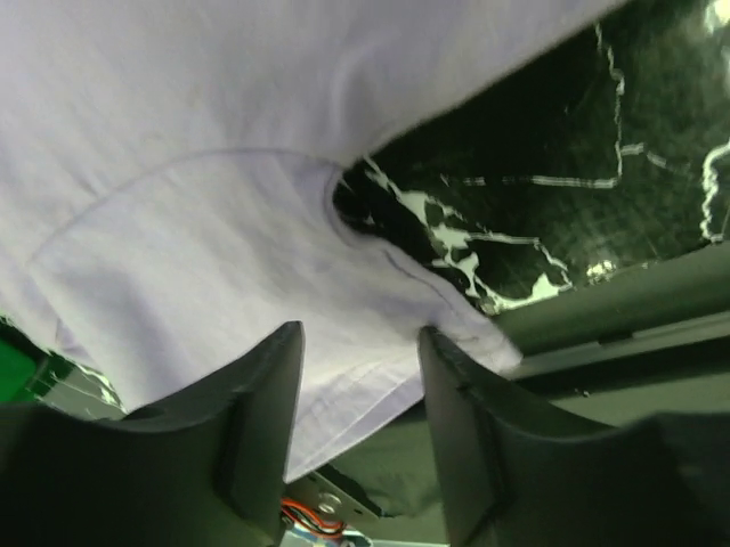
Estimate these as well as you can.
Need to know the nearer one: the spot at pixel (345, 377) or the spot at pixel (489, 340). the spot at pixel (489, 340)
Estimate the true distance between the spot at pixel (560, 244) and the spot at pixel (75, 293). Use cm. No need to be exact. about 18 cm
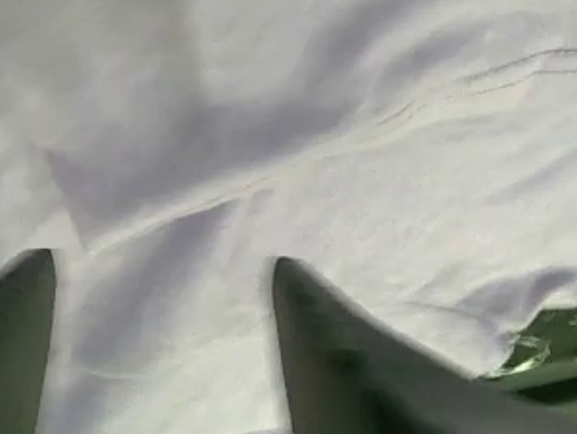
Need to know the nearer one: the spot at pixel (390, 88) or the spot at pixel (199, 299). the spot at pixel (390, 88)
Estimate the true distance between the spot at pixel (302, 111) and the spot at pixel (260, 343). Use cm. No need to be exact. about 11 cm
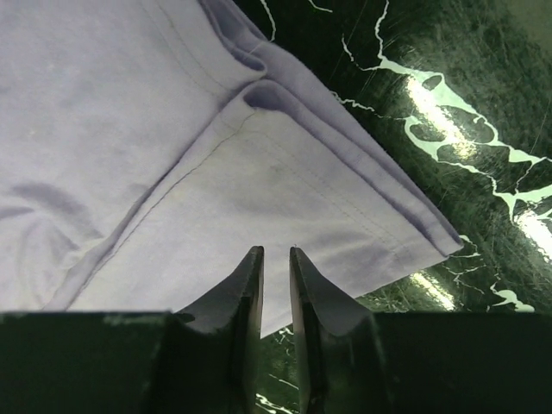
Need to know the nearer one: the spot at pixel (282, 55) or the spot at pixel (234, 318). the spot at pixel (234, 318)
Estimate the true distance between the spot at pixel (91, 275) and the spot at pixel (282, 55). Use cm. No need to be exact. about 19 cm
